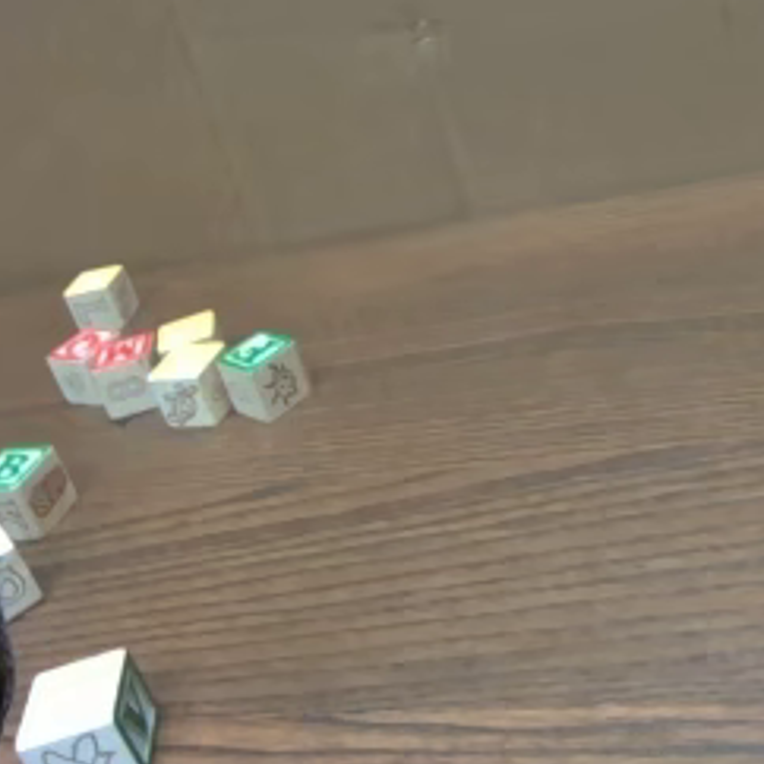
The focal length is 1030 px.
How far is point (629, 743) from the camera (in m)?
0.289
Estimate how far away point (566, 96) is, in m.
0.603
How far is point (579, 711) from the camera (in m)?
0.303
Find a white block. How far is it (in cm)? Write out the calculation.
Pixel: (86, 718)
Opposite edges: (17, 752), (154, 706)
Size in the image = √((154 − 17)² + (752 − 706)²) = 145 px
Physical size ≈ 4.3 cm
Depth = focal length × physical size ÷ size in the image = 1030 × 4.3 ÷ 145 = 30.5 cm
